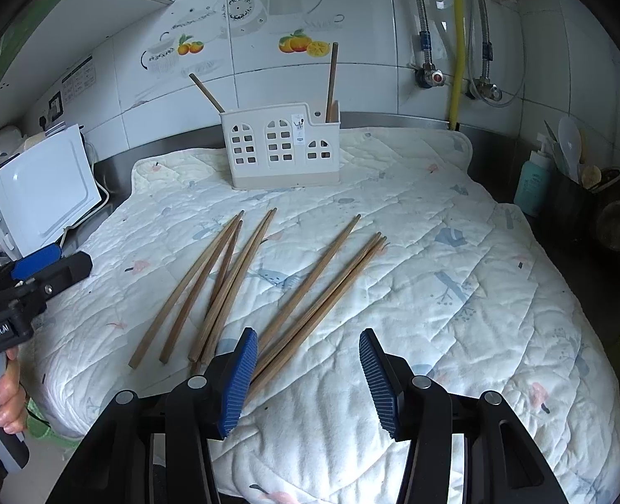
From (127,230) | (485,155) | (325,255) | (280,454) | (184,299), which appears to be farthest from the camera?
(485,155)

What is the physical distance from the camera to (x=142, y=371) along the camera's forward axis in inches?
6.17

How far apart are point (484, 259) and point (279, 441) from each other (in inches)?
10.52

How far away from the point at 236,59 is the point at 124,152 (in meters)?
0.380

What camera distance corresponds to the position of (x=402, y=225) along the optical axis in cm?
30.3

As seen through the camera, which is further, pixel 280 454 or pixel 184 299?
pixel 184 299

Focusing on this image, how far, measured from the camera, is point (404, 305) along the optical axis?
0.201 metres

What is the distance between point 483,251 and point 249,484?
1.035 ft

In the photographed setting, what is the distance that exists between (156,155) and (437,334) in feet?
2.159

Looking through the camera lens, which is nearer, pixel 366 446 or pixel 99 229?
pixel 366 446

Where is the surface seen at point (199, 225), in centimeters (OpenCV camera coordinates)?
(-15.6, -3.9, 33.7)

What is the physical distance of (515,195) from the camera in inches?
14.84

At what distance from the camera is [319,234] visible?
0.296 meters

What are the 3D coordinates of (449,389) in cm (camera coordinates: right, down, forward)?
(9.5, 9.1, 13.5)

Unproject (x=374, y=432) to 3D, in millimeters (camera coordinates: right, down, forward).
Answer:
(39, 106, 120)

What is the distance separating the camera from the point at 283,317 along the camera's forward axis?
0.652 ft

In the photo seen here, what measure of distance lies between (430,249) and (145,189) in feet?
2.005

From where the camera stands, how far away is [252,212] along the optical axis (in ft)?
1.157

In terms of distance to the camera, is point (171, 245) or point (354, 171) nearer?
point (171, 245)

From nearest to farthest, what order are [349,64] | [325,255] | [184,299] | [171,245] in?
[184,299] → [325,255] → [171,245] → [349,64]

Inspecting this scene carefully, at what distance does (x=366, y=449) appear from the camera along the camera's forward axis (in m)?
0.112

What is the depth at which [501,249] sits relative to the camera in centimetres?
25.0

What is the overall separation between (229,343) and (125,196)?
655 millimetres
